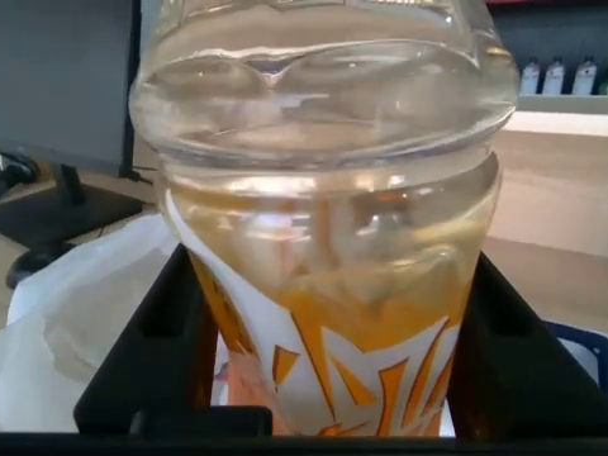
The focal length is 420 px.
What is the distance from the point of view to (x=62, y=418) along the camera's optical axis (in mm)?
275

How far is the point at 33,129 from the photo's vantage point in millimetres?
574

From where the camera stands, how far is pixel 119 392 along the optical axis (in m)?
0.07

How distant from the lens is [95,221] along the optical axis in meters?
0.61

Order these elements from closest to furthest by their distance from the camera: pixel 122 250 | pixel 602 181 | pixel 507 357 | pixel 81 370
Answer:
pixel 507 357 < pixel 81 370 < pixel 122 250 < pixel 602 181

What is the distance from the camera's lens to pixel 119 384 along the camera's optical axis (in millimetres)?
70

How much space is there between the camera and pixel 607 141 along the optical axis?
17.54 inches

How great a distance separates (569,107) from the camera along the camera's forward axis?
1.335ft

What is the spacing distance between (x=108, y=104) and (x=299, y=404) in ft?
1.57

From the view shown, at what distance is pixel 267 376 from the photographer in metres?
0.09

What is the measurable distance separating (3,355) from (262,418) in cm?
29.6

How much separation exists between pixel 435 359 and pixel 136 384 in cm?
5.7

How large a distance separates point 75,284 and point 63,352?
0.05 m

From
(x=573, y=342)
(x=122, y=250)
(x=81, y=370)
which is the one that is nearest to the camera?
(x=573, y=342)

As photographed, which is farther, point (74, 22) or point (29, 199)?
point (29, 199)

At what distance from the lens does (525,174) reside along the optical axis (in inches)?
19.65

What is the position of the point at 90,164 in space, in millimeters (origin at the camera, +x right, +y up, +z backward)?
(-263, 78, -506)

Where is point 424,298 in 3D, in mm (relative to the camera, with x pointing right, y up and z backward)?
(22, -13, -76)

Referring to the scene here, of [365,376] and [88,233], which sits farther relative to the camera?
[88,233]

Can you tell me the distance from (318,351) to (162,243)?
386 mm

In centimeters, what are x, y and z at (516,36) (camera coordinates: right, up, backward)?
(93.3, 84.6, -186.3)

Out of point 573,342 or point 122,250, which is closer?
point 573,342
